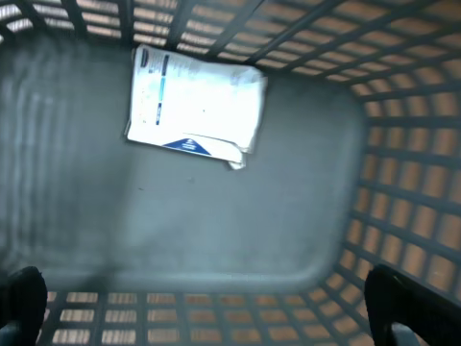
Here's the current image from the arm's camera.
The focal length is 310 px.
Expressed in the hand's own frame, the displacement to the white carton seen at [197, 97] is 0.3 inches left, 0.5 inches up and 8.0 inches forward.
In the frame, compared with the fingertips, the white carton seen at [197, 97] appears higher.
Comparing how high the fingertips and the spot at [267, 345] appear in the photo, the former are higher.
